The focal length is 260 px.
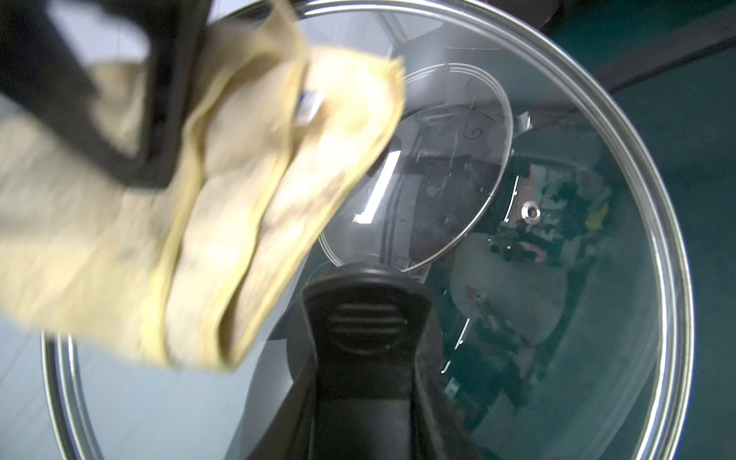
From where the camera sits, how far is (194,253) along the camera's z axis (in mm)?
101

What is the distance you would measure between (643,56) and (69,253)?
37.2cm

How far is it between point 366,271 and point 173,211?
0.082m

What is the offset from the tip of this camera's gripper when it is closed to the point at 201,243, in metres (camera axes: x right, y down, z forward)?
(-0.065, -0.043, 0.007)

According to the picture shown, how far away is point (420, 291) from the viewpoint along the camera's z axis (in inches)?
2.95

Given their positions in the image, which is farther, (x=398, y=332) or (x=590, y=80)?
(x=590, y=80)

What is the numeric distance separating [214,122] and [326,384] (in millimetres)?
100

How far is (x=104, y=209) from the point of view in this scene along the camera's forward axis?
10.0cm

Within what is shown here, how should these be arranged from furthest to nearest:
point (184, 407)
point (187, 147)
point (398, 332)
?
1. point (184, 407)
2. point (187, 147)
3. point (398, 332)

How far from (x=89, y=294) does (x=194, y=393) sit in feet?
1.450

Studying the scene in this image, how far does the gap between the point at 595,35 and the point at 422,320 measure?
1.459 feet

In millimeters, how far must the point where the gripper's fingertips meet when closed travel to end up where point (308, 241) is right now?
52

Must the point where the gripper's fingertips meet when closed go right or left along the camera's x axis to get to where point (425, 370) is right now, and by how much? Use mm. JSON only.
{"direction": "right", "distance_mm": 20}

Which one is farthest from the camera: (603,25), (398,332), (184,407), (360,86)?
(184,407)

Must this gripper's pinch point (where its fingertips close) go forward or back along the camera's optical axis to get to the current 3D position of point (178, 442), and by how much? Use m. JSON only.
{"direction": "forward", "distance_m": 0.312}

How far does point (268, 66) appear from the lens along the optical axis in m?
0.103

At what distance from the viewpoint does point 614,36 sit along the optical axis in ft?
1.010

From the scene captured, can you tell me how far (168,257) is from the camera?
9.9 centimetres

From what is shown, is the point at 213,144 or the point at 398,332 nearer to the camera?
the point at 398,332

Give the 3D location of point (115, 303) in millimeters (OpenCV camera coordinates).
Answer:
(-95, 28, 98)

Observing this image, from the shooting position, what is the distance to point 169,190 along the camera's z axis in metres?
0.101

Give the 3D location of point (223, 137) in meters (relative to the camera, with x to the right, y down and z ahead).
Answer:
(-0.057, -0.033, 0.104)

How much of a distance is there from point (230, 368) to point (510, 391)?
0.895 ft

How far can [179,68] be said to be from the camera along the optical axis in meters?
0.088

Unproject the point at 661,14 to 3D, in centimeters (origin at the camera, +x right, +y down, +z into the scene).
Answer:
(33.0, -21.7, 28.4)

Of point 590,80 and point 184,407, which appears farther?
point 184,407

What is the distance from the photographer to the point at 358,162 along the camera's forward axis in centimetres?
12.1
